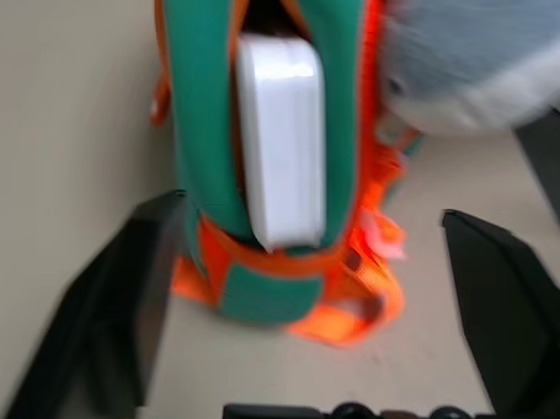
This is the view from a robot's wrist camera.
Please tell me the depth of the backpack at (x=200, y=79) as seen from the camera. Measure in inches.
The camera is 6.4 in from the backpack at (x=200, y=79).

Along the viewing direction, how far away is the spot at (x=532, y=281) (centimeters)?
Its depth is about 9.1 cm.

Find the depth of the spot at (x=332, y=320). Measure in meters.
The spot at (x=332, y=320) sits about 0.298 m away.

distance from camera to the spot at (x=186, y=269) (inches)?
Looks like 12.1 in.

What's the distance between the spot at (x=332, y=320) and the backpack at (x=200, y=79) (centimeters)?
18.5 cm

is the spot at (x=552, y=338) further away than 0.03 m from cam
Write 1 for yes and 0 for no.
1

